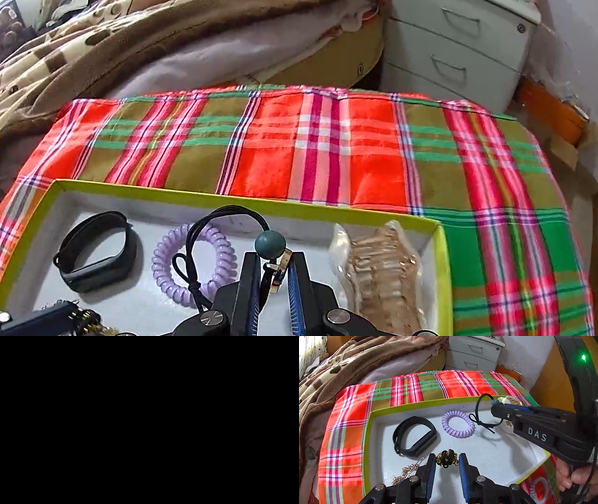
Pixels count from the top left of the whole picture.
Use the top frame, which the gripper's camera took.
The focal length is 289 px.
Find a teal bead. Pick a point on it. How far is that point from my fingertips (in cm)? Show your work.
Where the fingertips would meet: at (273, 268), depth ≈ 12.9 cm
Teal bead: at (270, 244), depth ≈ 11.7 cm
Forward = object depth - fingertip depth = 11.7 - 12.9 = -1.2 cm
Right of the fingertips ≈ -0.1 cm
Down from the fingertips ≈ -1.4 cm
Distance = √(forward² + right² + down²) = √((-1.2)² + (-0.1)² + (-1.4)²) = 1.8 cm
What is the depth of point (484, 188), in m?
0.175
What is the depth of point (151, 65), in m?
0.406
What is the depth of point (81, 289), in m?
0.152
